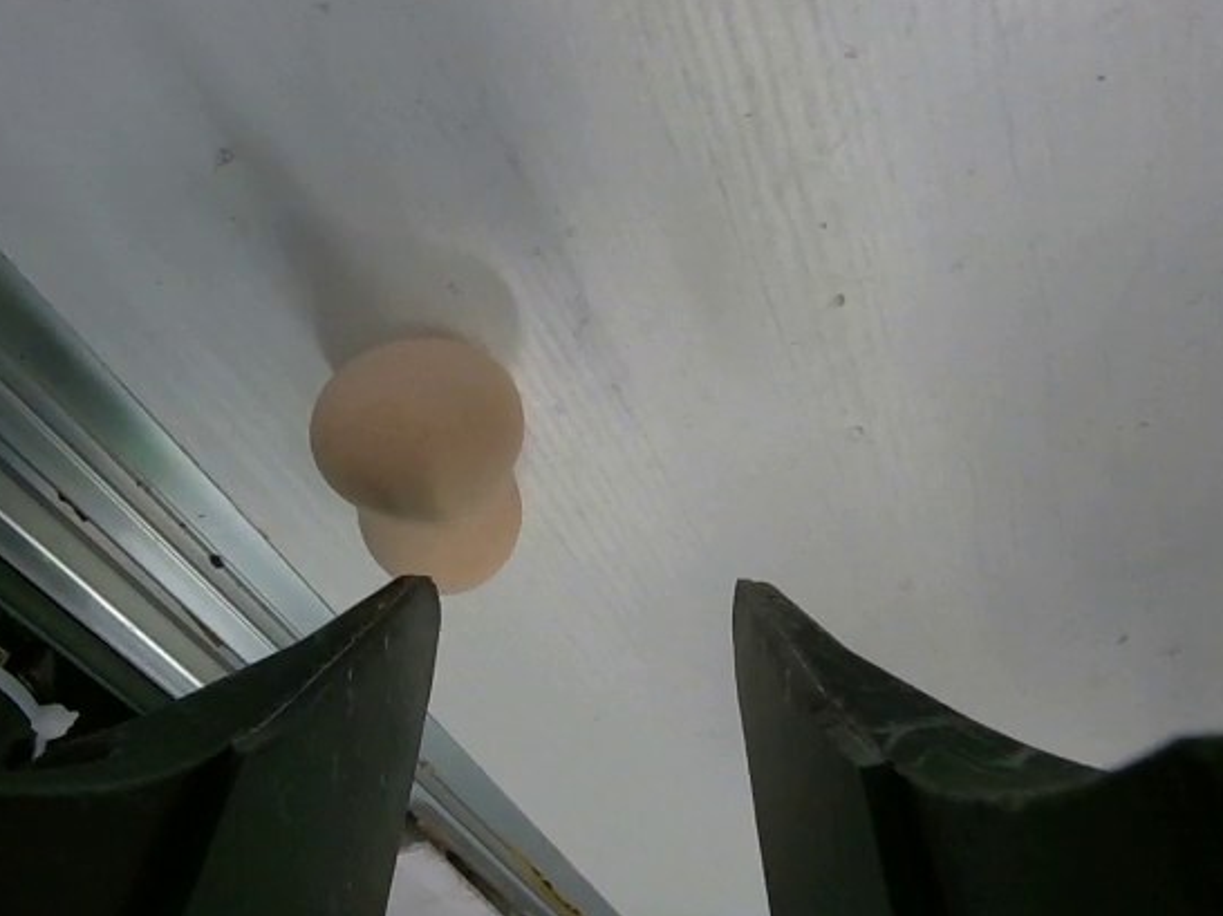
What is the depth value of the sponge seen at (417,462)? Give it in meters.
~0.156 m.
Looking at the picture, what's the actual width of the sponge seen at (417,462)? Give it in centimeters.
~3.6 cm.
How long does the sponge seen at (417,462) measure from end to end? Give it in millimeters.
~51 mm.
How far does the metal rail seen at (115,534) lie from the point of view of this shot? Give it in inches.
~8.1 in.
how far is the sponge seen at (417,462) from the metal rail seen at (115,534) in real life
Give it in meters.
~0.098 m.
